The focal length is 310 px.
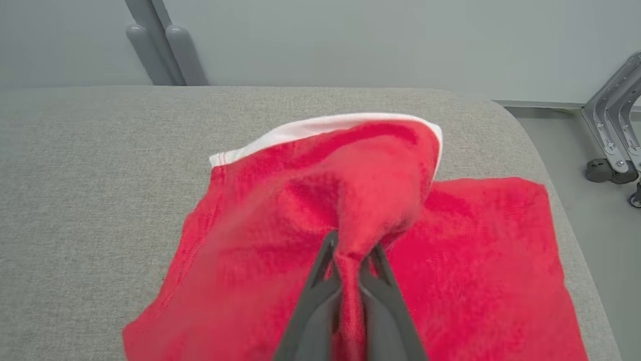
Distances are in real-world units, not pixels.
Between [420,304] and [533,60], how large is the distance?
2.317 ft

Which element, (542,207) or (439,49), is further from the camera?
(439,49)

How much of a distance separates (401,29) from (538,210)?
489 millimetres

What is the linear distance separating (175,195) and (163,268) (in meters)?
0.061

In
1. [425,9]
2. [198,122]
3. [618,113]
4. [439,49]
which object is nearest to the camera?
[198,122]

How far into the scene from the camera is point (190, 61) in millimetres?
652

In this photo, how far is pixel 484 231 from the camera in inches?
8.19

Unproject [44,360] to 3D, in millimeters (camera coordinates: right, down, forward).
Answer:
(-171, 110, 188)

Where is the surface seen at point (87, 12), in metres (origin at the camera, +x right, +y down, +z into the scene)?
(-0.406, -0.292, 0.587)

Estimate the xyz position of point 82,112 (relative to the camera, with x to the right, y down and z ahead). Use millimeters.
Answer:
(-226, -64, 316)

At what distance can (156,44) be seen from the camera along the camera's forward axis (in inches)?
25.03

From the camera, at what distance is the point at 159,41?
2.088 ft

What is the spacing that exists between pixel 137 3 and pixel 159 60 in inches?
3.95

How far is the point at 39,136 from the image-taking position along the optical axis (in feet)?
0.970

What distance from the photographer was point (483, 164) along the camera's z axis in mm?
290

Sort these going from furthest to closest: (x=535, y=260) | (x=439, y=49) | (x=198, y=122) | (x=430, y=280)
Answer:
(x=439, y=49) > (x=198, y=122) > (x=535, y=260) > (x=430, y=280)

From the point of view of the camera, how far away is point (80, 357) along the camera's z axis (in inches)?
7.47

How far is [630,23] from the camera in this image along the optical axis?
0.575 m

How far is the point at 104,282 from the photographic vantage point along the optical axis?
215 mm

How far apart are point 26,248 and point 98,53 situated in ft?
1.850

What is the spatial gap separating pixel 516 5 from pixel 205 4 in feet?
1.815

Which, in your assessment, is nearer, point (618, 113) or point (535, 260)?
point (535, 260)

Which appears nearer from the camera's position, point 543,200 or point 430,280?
point 430,280
